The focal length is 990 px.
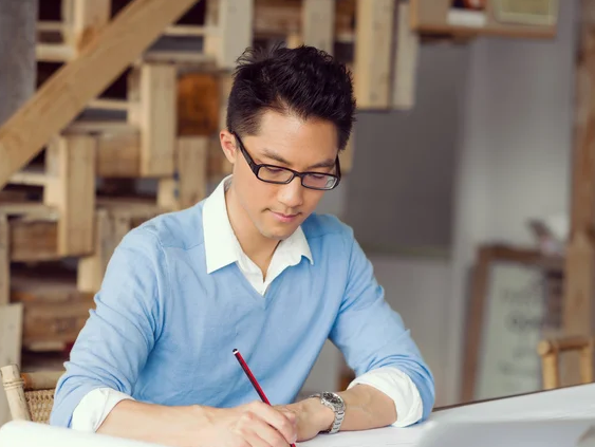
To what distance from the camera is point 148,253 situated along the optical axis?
1.74m

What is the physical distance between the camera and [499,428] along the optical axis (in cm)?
160

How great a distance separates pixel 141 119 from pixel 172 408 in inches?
73.1

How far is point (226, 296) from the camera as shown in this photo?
182 cm

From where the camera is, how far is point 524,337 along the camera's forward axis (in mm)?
5508

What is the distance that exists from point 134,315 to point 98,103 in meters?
1.80

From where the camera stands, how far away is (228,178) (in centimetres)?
197

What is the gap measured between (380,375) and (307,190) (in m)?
0.36

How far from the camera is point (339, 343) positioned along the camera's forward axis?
2.00 meters

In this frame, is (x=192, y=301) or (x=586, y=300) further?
(x=586, y=300)

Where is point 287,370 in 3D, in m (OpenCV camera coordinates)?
(-0.02, 0.29, 1.93)

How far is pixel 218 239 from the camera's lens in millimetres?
1823

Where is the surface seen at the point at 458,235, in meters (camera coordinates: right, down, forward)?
(0.96, 0.07, 5.93)

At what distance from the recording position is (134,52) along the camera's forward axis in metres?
3.18

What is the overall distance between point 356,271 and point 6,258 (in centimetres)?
136

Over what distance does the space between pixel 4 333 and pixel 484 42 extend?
12.3 feet

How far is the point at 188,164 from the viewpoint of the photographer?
3286 mm

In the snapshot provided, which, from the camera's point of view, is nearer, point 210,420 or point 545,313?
point 210,420

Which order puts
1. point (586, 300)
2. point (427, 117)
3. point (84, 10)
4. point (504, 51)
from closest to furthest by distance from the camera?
point (84, 10) < point (586, 300) < point (504, 51) < point (427, 117)

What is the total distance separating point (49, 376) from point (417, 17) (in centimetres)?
221

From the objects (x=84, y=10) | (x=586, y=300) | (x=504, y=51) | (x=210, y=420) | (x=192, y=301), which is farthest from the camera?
(x=504, y=51)

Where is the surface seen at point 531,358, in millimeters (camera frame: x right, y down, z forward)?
(1288, 746, 5473)

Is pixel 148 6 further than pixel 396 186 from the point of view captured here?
No
